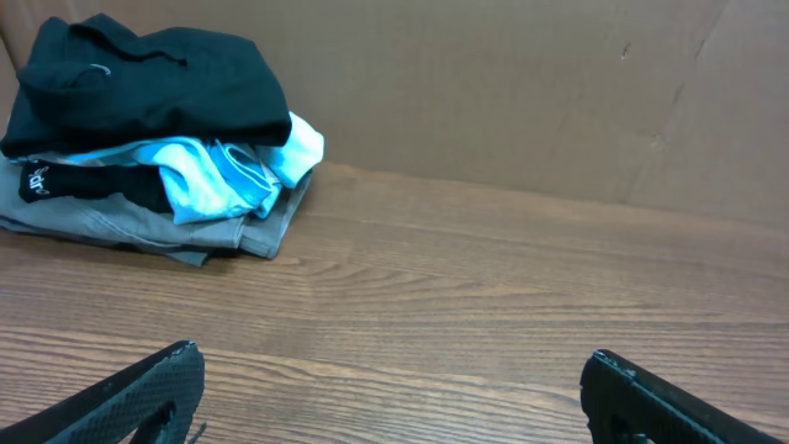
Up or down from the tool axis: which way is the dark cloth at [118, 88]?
up

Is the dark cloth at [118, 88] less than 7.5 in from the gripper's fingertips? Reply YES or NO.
NO

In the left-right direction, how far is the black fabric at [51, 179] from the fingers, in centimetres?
29.3 to the left

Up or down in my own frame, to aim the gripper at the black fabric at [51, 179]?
down

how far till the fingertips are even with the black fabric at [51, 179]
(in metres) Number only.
0.247

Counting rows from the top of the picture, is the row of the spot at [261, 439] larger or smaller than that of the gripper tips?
larger

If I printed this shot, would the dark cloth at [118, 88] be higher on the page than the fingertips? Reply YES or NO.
YES

